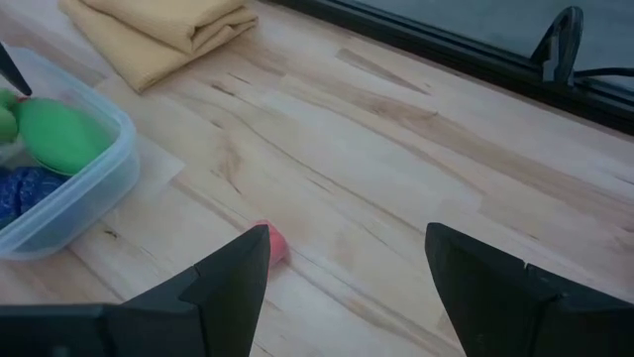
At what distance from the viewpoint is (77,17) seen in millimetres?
355

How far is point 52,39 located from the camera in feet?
1.18

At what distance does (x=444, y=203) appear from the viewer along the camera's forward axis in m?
0.23

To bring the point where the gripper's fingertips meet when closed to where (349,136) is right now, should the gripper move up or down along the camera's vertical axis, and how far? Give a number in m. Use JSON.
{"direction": "up", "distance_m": 0.057}

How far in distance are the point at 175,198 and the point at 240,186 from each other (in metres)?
0.05

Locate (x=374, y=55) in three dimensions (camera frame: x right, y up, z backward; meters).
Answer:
(0.057, 0.129, -0.327)

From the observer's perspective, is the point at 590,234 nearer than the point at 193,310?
No

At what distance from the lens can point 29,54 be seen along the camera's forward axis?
25.7cm

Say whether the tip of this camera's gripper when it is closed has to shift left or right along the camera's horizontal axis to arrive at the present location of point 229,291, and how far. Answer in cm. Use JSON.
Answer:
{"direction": "left", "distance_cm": 3.0}

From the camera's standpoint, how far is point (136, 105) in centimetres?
29.9

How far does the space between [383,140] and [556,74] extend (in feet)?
0.51

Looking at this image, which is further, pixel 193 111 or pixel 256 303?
pixel 193 111

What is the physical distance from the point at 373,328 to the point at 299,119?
0.18m

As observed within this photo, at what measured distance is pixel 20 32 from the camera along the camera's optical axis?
14.57 inches

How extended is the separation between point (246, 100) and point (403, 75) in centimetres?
15.2

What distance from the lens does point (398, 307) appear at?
196mm

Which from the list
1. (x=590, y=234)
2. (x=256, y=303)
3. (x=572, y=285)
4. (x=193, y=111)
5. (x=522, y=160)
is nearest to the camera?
(x=572, y=285)

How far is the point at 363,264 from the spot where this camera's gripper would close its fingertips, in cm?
11.0

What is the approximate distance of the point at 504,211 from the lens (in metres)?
0.23

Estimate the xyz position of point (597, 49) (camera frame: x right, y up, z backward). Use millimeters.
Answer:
(262, 125, -300)

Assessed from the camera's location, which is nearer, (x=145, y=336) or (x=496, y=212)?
(x=145, y=336)

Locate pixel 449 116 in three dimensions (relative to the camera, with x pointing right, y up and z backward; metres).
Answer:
(0.114, 0.057, -0.280)

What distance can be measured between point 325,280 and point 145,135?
0.20m

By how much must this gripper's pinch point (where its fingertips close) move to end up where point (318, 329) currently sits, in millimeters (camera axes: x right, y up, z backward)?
(-11, -69, -82)

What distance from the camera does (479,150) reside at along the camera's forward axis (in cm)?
25.9

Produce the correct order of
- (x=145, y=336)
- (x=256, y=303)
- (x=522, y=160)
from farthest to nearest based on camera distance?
(x=522, y=160)
(x=256, y=303)
(x=145, y=336)

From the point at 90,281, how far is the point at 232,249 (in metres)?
0.18
